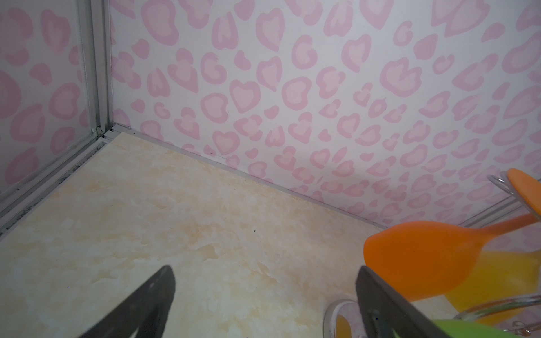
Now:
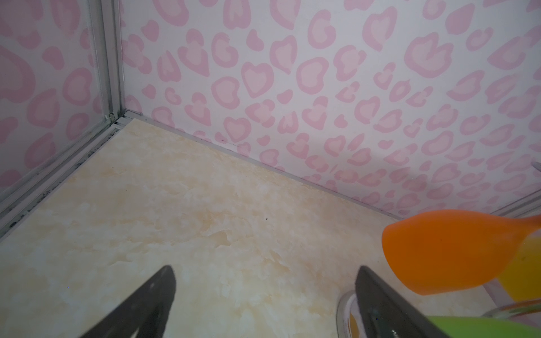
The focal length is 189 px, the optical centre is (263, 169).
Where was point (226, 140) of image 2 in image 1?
[214, 153]
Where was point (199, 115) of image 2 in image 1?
[188, 129]
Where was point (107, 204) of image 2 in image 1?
[92, 220]
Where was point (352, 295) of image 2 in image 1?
[339, 304]
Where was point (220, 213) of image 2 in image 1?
[208, 227]
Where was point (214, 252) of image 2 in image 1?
[201, 266]
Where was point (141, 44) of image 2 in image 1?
[131, 61]
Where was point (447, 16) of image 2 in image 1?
[415, 44]
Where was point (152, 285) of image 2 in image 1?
on the gripper
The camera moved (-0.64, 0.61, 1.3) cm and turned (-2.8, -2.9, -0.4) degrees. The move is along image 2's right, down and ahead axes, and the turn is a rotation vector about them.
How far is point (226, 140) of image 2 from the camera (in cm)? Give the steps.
In image 1: (214, 153)
Lens distortion: small
Without the rotation = (214, 153) rotated by (2.8, 2.9, 0.4) degrees = (224, 144)
Shift in y = 144 − 140 = 4 px, too small to triangulate
Estimated depth ≈ 52.8 cm
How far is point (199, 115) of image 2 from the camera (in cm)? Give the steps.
In image 1: (188, 129)
Lens distortion: small
Without the rotation = (188, 129) rotated by (2.8, 2.9, 0.4) degrees = (198, 120)
Shift in y = 120 − 115 = 5 px, too small to triangulate
Estimated depth ≈ 48.6 cm
